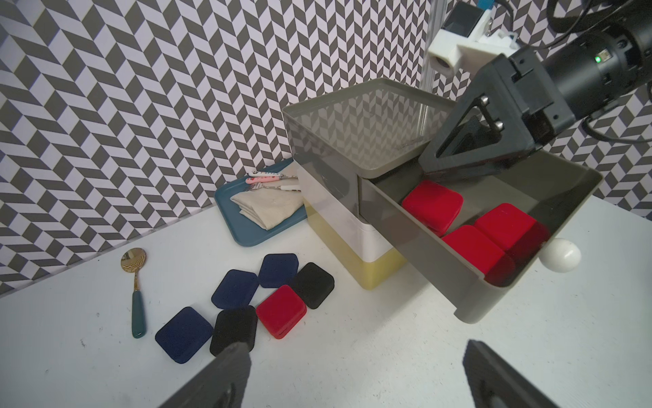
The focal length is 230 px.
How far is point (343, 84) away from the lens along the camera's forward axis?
583mm

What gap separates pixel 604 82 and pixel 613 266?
37.5cm

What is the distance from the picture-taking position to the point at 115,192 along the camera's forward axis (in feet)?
1.407

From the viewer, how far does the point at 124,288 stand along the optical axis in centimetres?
40.4

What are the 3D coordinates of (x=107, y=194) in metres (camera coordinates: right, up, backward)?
(-0.446, 0.043, -0.425)

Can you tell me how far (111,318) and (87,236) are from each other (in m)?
0.183

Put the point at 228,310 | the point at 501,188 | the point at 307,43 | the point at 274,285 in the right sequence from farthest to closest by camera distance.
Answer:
1. the point at 307,43
2. the point at 274,285
3. the point at 228,310
4. the point at 501,188

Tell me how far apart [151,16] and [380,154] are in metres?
0.408

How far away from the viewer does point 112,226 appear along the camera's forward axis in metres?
0.455

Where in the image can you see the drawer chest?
(353, 141)

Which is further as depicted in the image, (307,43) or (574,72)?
(307,43)

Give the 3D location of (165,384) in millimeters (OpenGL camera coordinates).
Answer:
(-241, -206, -302)

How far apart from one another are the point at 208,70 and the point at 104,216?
330 mm

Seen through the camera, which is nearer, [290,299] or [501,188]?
[501,188]

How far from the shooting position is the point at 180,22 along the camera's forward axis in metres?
0.362

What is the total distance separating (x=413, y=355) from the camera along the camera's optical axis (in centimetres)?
31.0

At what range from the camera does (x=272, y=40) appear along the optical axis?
443 millimetres

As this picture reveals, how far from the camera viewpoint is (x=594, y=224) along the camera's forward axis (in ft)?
1.470
